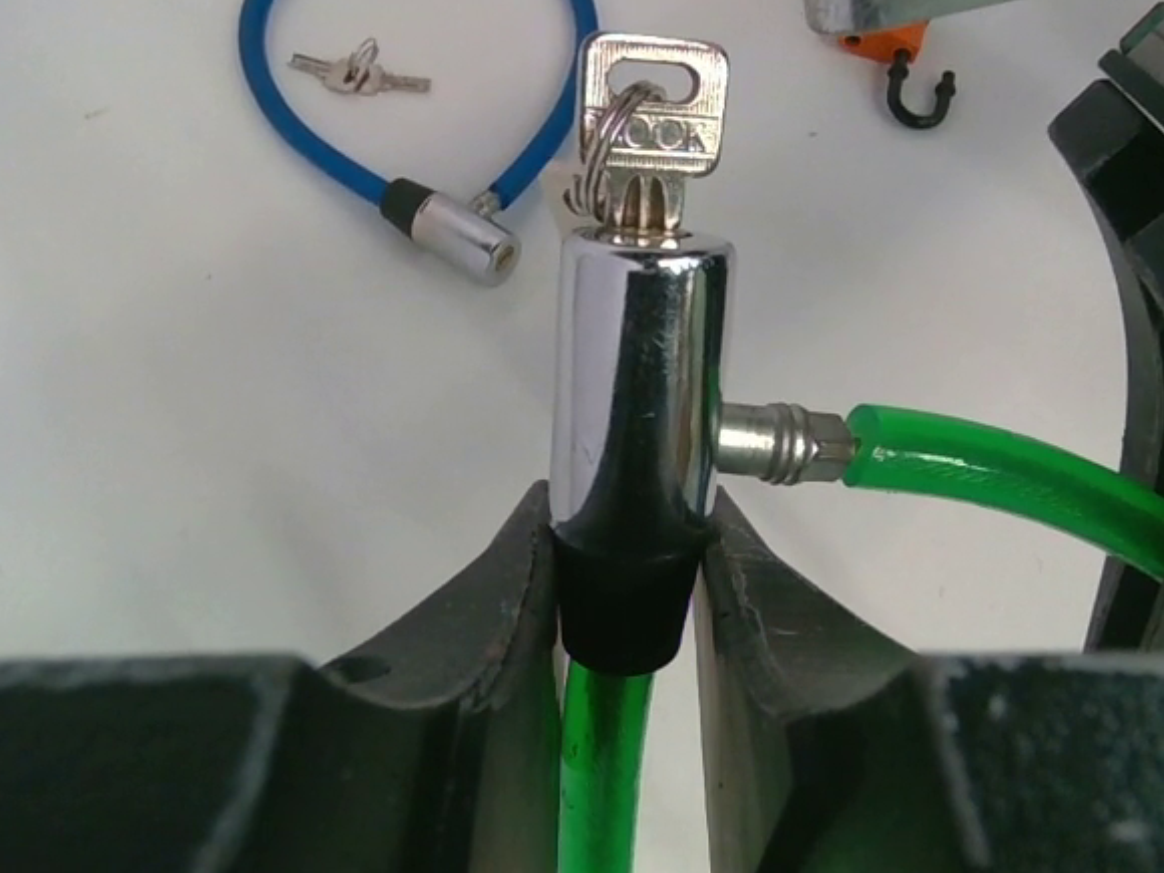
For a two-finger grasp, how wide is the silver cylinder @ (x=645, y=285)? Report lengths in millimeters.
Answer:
about 20 mm
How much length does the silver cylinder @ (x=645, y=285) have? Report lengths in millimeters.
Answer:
about 40 mm
